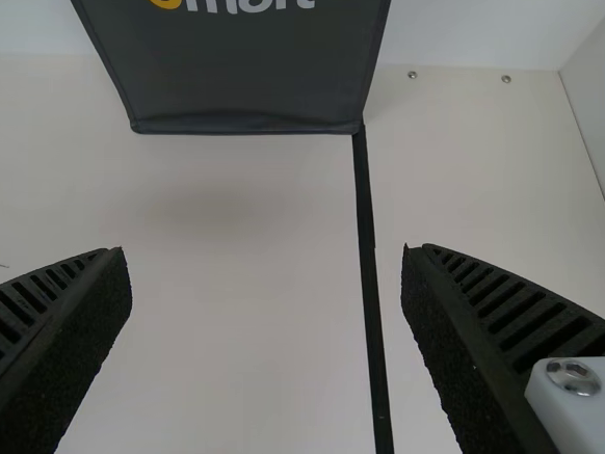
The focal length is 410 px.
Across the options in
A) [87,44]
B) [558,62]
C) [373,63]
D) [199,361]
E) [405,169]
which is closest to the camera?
[199,361]

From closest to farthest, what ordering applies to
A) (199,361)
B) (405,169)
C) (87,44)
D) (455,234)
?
(199,361) < (455,234) < (405,169) < (87,44)

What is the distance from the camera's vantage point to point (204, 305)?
0.43 meters

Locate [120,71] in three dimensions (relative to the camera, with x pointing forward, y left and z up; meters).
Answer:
(0.437, 0.198, 0.169)

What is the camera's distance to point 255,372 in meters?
0.41

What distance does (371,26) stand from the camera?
0.40m

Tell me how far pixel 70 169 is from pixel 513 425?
1.789ft

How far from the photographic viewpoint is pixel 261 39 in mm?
397

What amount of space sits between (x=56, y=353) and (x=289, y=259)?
15.20 inches

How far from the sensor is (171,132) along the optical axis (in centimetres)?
51.9

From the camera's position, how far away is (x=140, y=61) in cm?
42.4

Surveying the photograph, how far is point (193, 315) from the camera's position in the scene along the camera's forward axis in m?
0.43

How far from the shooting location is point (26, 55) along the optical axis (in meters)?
0.57

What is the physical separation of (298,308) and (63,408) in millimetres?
365

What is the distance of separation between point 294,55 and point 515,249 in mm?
337

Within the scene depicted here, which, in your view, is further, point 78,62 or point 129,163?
point 78,62

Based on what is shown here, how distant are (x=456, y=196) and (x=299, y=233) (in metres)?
0.20

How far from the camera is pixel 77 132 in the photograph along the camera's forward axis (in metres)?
0.52

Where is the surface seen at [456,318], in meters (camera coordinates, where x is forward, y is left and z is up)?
(0.084, -0.032, -0.019)

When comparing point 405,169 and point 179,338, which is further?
point 405,169

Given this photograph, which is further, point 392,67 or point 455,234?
point 392,67

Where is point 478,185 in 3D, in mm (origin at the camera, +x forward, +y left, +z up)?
(522, -224, 53)

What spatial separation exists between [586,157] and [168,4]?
1.799ft
